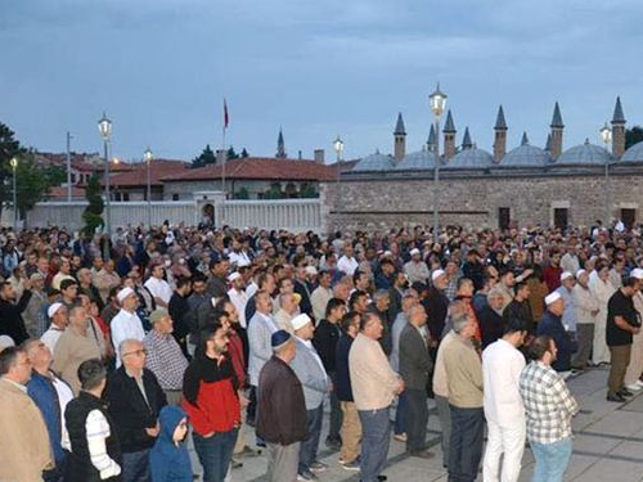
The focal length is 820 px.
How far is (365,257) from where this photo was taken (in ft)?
57.9

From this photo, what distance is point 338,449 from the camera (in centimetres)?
944

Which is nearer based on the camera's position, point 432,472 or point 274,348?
point 274,348

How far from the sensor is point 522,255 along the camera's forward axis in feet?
54.9

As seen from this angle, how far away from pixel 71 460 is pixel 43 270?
353 inches

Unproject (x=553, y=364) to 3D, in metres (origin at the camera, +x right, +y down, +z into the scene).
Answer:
(3.11, 1.66, 10.84)

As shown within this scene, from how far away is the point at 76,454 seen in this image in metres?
5.71

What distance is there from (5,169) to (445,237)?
41.5 meters

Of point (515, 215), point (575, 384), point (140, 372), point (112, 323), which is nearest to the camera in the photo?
point (140, 372)

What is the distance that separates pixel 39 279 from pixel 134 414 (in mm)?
6068

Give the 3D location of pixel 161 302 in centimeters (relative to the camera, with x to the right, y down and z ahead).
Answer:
(-253, 98, 1298)

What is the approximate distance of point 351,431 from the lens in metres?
8.82

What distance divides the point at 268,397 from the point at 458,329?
202cm

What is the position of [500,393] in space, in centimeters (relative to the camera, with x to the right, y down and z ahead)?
(157, 134, 709)

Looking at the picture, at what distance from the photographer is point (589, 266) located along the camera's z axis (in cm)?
1497

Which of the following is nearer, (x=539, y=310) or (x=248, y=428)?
(x=248, y=428)

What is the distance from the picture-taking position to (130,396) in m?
6.23

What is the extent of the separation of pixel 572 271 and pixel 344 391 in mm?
9369

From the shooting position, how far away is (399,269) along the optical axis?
638 inches

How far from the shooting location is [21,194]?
5428cm

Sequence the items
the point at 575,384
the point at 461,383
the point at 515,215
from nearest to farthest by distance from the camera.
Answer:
the point at 461,383 → the point at 575,384 → the point at 515,215

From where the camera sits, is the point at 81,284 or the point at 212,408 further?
the point at 81,284

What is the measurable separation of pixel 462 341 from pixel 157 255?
1101cm
